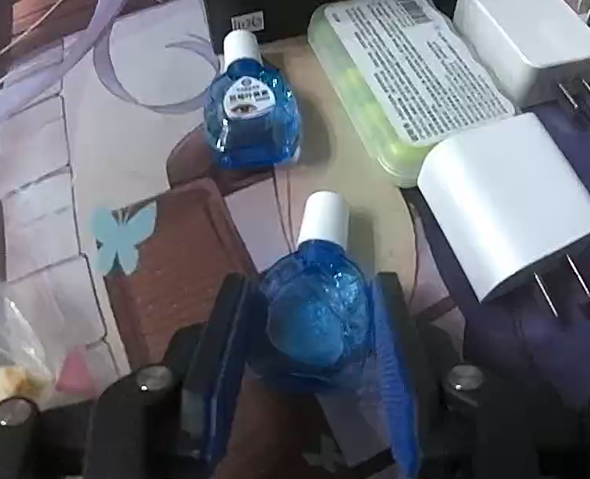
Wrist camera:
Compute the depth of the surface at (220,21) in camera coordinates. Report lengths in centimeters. 16.0
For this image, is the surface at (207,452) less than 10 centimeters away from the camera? yes
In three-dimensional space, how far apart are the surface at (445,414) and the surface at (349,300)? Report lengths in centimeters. 4.5
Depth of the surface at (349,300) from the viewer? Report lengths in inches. 4.6
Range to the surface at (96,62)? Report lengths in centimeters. 17.6
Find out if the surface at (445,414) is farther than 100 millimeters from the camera no
